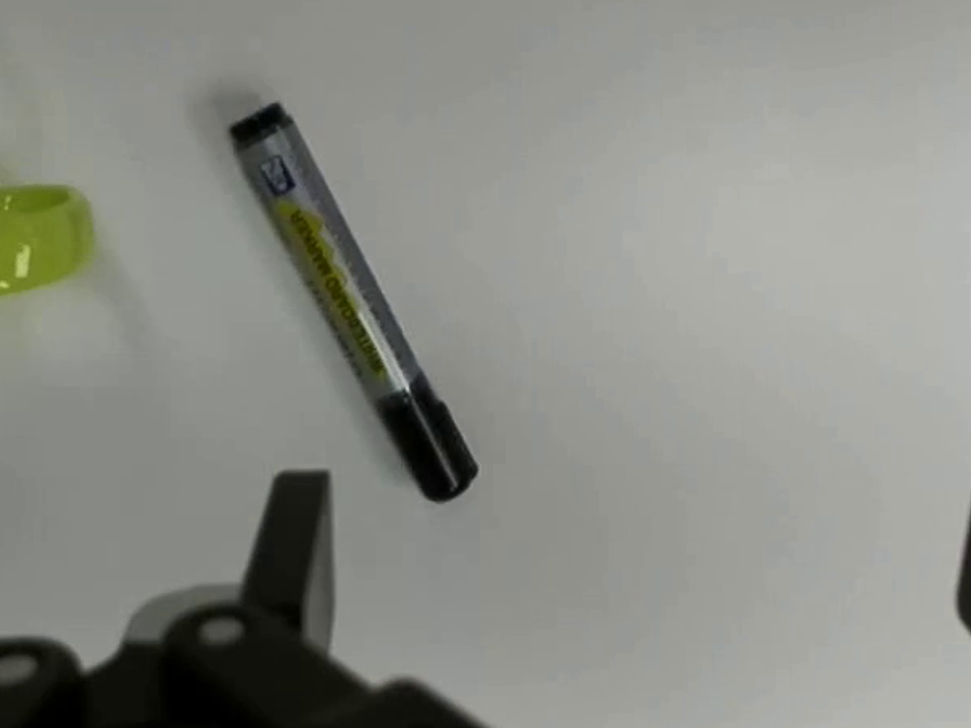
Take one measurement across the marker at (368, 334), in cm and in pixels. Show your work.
Physical span ≈ 12.7 cm
Opposite edges: (251, 115), (455, 496)
Apparent span = √((455 − 251)² + (496 − 115)²) = 432 px
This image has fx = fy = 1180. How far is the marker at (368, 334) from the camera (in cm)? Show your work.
Depth = focal length × physical span / apparent span = 1180 × 12.7 / 432 = 34.7 cm
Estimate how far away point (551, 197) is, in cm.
35.1
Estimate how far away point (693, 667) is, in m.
0.403
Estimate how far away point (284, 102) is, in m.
0.340
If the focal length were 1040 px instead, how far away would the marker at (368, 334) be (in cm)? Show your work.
Depth = focal length × physical span / apparent span = 1040 × 12.7 / 432 = 30.6 cm
